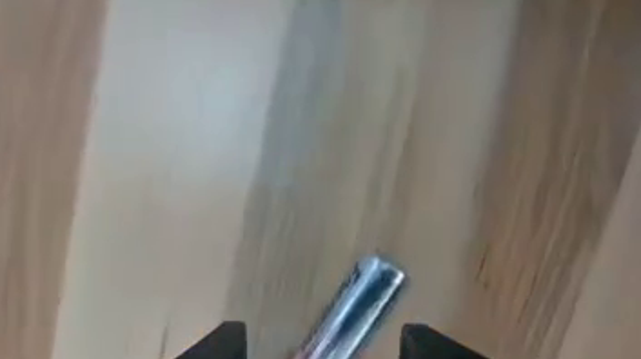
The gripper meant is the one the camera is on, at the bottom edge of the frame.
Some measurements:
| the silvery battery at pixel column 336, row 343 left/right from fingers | Right by 0.6 centimeters. |
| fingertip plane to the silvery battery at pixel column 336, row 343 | 3.8 centimeters. |
